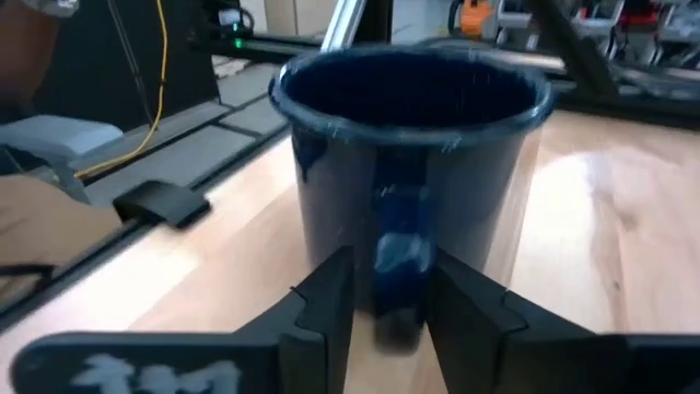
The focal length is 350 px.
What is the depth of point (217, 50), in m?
0.473
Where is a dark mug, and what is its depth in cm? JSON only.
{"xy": [413, 116], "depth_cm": 16.9}
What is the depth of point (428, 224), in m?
0.092
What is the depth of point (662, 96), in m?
0.284
